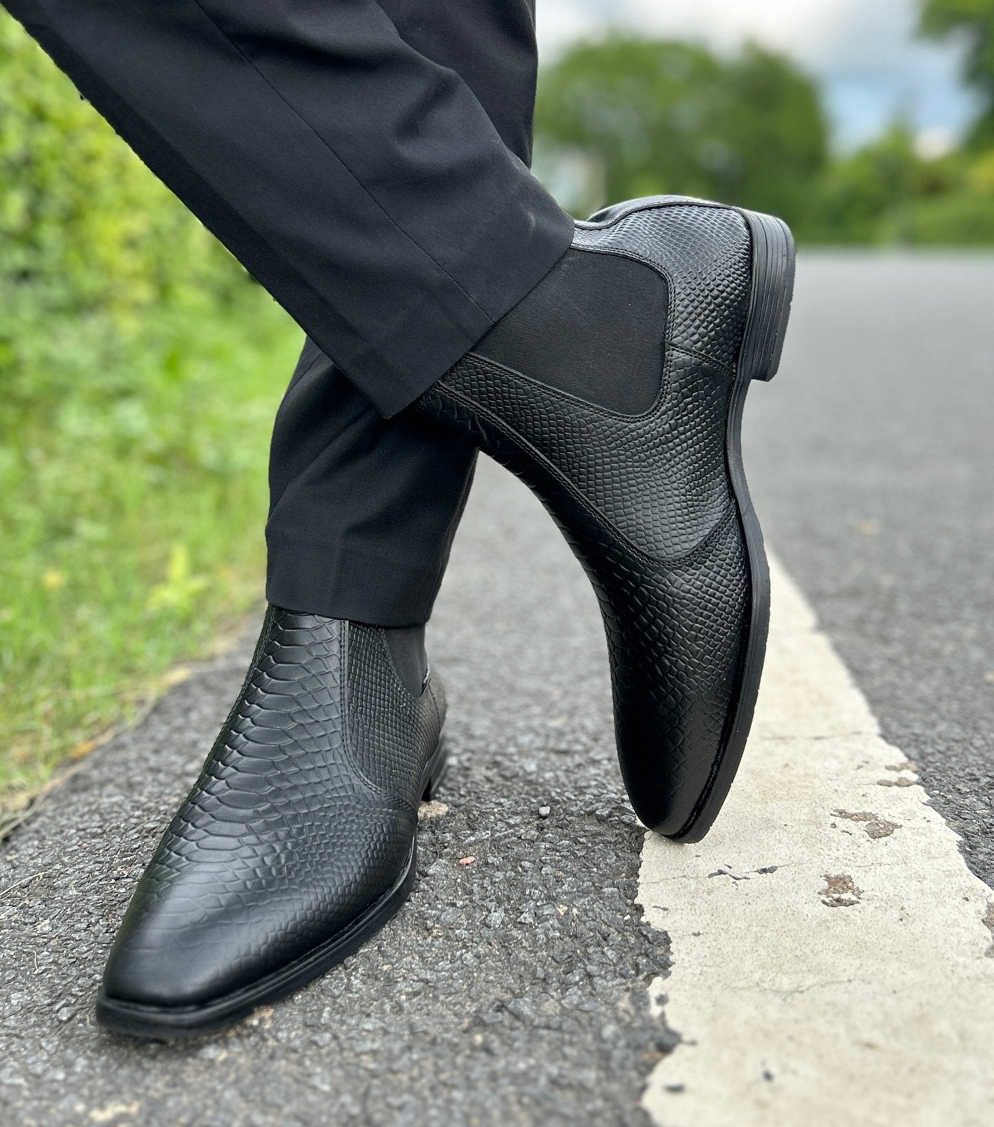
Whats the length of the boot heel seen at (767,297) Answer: 7.9 cm.
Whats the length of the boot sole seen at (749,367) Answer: 30.5 cm.
